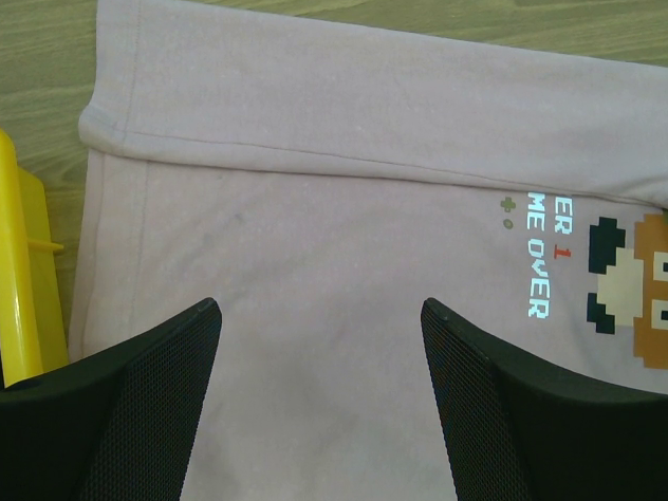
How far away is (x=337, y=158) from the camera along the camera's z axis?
0.28 meters

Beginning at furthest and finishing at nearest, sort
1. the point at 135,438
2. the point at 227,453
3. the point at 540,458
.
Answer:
the point at 227,453 > the point at 135,438 > the point at 540,458

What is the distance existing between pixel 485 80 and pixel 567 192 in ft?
0.32

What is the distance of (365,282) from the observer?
27.0 cm

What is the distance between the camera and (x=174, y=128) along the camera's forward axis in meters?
0.27

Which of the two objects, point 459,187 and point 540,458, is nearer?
point 540,458

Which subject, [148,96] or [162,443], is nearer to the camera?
[162,443]

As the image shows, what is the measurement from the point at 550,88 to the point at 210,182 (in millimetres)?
249

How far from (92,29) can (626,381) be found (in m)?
0.43

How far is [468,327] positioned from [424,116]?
0.21 m

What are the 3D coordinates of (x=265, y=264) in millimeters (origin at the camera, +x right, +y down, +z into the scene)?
(-44, 9, 265)

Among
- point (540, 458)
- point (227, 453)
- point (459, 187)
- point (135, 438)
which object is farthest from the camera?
point (459, 187)

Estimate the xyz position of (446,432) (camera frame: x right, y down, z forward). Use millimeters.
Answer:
(33, 54, 120)

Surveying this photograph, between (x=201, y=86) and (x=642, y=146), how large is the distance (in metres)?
0.32

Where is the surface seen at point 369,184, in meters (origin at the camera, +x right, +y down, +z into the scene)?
(0.024, -0.044, 0.278)

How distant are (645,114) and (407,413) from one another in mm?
277

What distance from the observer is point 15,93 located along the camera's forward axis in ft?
0.87

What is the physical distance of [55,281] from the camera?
9.73 inches

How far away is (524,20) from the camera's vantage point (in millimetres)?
305

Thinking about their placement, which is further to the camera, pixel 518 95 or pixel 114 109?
pixel 518 95

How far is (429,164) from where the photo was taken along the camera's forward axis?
0.28 m

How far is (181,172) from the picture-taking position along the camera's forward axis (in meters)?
0.27

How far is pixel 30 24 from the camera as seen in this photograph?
0.27 m
